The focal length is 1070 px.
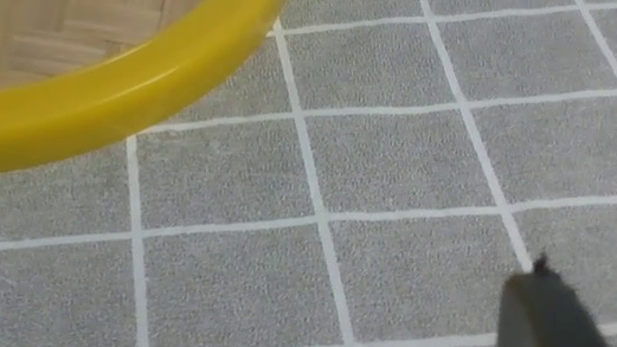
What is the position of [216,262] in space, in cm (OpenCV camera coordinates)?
(-2.4, 2.3, 27.7)

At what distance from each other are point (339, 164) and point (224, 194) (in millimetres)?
34

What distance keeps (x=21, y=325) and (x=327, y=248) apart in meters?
0.080

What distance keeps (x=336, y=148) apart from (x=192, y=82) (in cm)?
4.6

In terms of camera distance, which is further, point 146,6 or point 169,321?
point 146,6

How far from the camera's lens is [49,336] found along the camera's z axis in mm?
259

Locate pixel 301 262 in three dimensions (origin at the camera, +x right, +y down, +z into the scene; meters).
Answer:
(-0.002, 0.023, 0.279)

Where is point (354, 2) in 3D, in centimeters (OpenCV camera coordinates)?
(1.5, -5.6, 35.2)

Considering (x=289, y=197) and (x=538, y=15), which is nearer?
(x=289, y=197)

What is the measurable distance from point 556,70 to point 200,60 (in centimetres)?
10.8

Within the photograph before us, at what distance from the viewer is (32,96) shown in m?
0.287

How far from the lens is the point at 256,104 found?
0.317 metres

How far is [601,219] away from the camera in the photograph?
29.6 cm

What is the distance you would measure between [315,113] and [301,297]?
0.066 metres

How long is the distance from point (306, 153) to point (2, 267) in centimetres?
9.0

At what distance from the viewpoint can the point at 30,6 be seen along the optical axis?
303mm

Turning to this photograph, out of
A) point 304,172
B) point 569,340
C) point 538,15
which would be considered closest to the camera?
point 569,340

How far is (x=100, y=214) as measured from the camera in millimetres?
285

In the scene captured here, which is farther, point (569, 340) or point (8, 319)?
point (8, 319)

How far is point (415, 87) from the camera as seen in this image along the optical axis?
0.326 m

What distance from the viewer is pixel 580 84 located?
0.331 meters

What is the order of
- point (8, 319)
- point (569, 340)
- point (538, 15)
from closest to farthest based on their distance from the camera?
point (569, 340), point (8, 319), point (538, 15)

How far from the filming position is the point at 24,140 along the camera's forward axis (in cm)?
28.4
